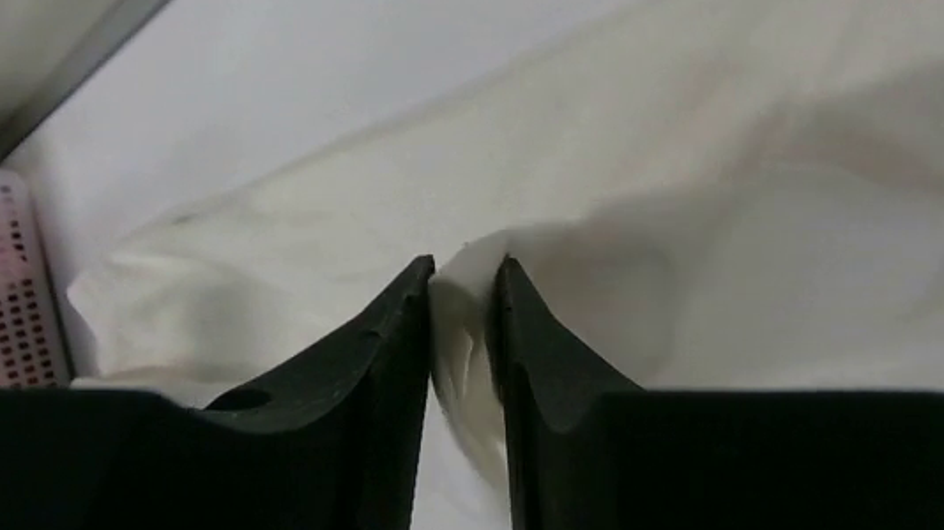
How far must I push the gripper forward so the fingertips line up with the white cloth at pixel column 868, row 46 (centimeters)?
6.5 centimeters
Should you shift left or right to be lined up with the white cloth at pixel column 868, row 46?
right
